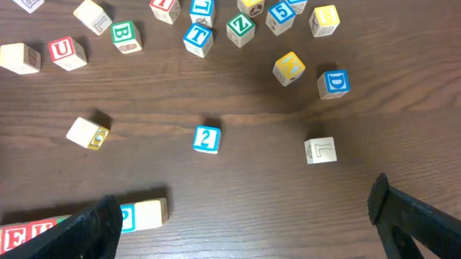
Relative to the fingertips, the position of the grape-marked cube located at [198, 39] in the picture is higher.
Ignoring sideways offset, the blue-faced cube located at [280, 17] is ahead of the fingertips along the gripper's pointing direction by 11.8 inches.
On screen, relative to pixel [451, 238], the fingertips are higher.
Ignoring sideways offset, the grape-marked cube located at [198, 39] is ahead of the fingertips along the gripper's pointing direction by 10.9 inches.
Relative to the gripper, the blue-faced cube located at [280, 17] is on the right.
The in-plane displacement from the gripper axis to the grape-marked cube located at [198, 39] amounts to 2.3 inches to the left and 1.4 inches up.
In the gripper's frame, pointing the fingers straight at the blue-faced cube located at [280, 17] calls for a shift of 2.1 inches to the right and 2.4 inches up.
